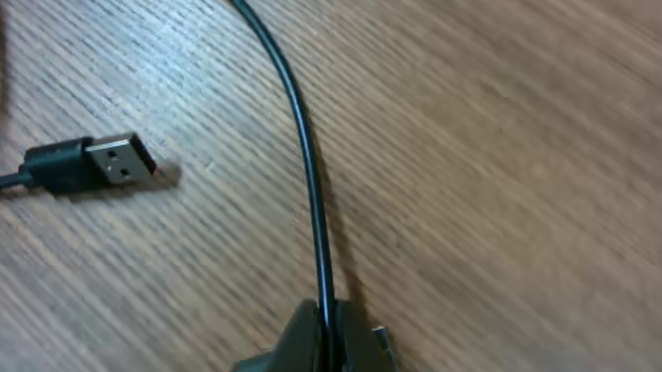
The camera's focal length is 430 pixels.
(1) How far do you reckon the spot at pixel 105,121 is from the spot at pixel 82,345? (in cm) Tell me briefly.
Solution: ~6.0 centimeters
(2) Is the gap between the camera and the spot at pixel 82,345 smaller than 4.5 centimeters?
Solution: no
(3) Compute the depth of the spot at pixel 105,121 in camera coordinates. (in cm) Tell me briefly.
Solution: I'd estimate 11.9 centimeters.
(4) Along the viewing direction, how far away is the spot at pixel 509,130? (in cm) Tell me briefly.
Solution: Around 11.2 centimeters.
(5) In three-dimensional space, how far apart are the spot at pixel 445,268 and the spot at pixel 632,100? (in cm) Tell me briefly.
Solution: About 6.7 centimeters, straight-line.
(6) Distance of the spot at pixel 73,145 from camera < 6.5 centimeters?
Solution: no
